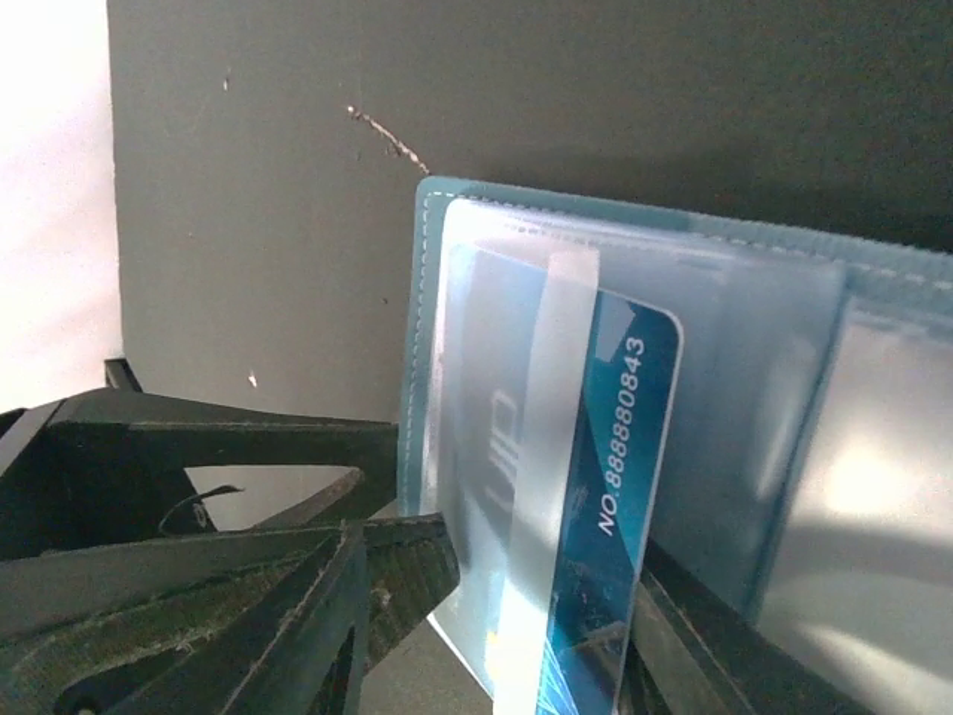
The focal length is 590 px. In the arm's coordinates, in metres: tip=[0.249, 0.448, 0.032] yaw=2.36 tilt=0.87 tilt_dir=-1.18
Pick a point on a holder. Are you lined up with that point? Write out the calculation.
Holder: at (895, 282)
Where the gripper would land if it went straight down: (506, 553)
Error right in the image: about 0.048 m
Error up in the image: about 0.045 m
Image right, in the arm's axes = (cos(yaw), sin(yaw)) = (cos(2.36), sin(2.36)) = (-0.710, 0.704)
Image up, in the arm's axes = (-sin(yaw), cos(yaw)) = (-0.704, -0.710)
Move = error right * image right + error up * image up = 0.048 * (-0.710, 0.704) + 0.045 * (-0.704, -0.710) = (-0.066, 0.002) m
Goal = tip + move = (0.249, 0.448) + (-0.066, 0.002) = (0.183, 0.450) m
Length of the move = sqrt((-0.066)^2 + 0.002^2) = 0.066 m
Lined up (within 0.02 m)? 0.066 >= 0.02, so no
